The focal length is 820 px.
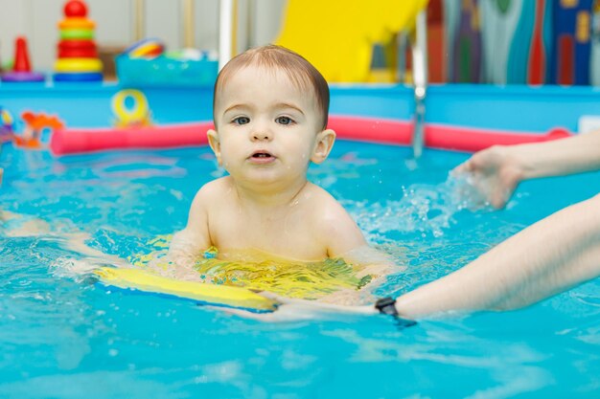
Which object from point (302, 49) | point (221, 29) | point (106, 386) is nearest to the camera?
point (106, 386)

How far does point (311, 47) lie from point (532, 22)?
4.71 ft

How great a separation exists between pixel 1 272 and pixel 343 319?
84cm

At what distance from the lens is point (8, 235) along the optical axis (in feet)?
7.47

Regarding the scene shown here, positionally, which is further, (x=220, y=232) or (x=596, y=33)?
(x=596, y=33)

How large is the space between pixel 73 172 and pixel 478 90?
7.24ft

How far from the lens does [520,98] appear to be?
4.36 metres

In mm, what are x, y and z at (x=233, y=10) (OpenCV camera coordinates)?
(-347, -988, 4277)

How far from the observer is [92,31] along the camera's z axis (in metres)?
5.29

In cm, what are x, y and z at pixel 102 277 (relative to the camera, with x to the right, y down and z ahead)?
(-40, 16, 168)

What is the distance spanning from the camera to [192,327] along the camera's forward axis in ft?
5.06

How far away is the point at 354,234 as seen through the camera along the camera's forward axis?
2.11 m

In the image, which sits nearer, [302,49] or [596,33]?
[596,33]

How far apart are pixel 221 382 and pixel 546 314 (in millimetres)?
692

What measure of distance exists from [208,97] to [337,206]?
313 cm

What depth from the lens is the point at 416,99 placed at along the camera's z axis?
4.45 meters

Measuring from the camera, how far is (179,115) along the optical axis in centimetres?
509

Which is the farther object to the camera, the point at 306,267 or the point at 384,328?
the point at 306,267

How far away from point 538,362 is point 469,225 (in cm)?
123

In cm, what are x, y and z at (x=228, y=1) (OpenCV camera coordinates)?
(-37, -103, 425)

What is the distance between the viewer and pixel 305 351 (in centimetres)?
146

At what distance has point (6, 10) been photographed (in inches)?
306

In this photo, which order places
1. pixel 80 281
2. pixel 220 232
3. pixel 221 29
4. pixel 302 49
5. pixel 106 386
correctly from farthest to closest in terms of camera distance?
1. pixel 302 49
2. pixel 221 29
3. pixel 220 232
4. pixel 80 281
5. pixel 106 386
